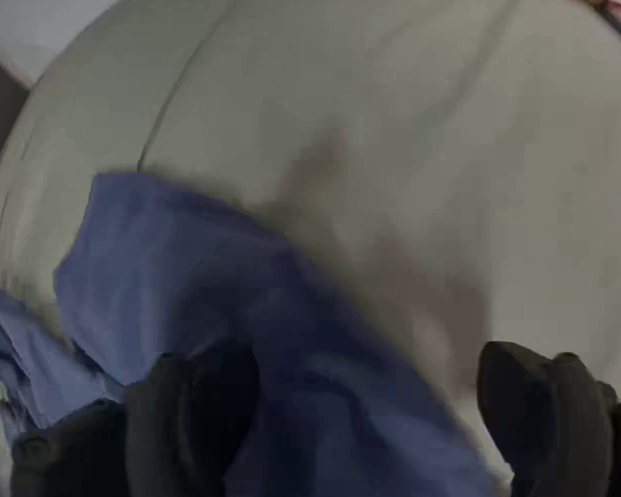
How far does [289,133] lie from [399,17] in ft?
0.44

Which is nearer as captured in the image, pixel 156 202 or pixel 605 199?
pixel 605 199

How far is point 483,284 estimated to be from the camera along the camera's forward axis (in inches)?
4.31

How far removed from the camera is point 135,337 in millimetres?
149

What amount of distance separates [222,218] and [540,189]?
0.557 ft

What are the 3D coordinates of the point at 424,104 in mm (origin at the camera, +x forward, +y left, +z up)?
(137, -62, 82)

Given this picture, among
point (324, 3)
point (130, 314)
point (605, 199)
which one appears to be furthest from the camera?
point (324, 3)

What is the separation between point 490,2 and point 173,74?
0.963 ft

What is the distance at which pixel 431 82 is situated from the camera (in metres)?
0.14

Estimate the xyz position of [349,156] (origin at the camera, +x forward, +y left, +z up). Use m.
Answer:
(0.142, -0.020, 0.048)

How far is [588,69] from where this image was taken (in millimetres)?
109

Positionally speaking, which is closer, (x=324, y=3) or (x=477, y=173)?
(x=477, y=173)

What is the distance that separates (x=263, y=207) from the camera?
0.15 meters

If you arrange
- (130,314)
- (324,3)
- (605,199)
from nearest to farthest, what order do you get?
1. (605,199)
2. (130,314)
3. (324,3)

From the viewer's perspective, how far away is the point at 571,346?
0.290ft

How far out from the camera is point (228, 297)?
0.14 m

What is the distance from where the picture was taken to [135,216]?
0.17 meters

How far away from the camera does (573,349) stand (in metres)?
0.09

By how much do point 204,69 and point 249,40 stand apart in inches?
1.76

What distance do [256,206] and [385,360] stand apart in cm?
10.0

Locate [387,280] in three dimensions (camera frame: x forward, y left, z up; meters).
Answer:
(0.122, -0.034, -0.014)

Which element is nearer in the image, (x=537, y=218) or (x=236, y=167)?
(x=537, y=218)

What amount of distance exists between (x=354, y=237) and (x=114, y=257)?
0.15 metres
